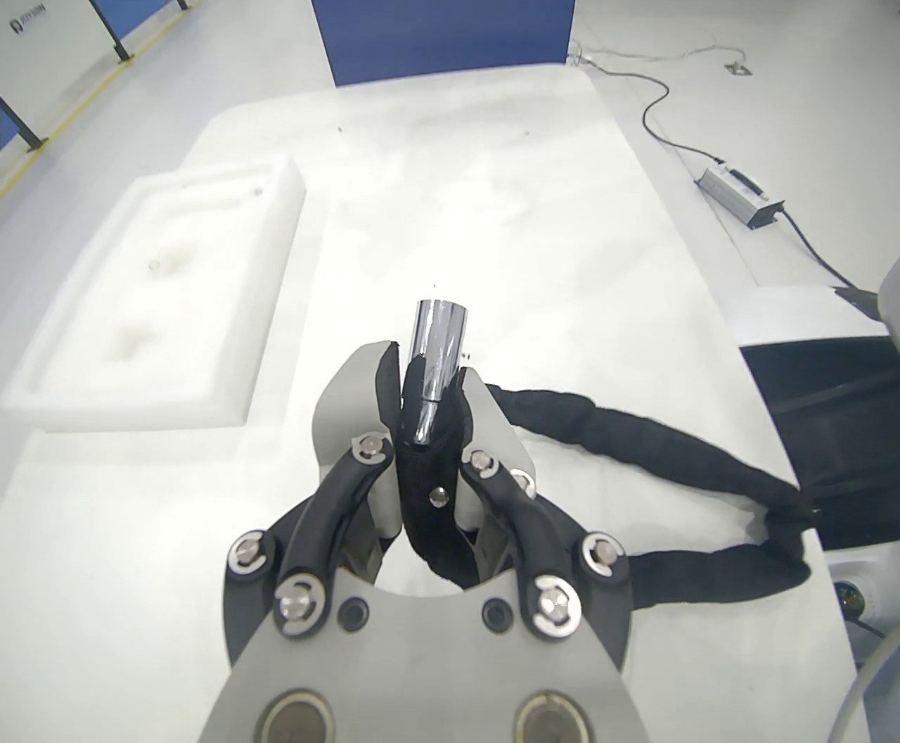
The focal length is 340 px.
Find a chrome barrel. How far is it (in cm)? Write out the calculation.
Pixel: (437, 338)
Opposite edges: (420, 445), (444, 300)
Apparent span = √((444 - 420)² + (445 - 300)²) = 147 px
Physical span ≈ 5.4 cm
Distance = focal length · physical span / apparent span = 340 · 5.4 / 147 = 12.5 cm
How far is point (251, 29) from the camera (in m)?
2.53
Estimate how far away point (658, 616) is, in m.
0.17
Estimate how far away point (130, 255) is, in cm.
32.0
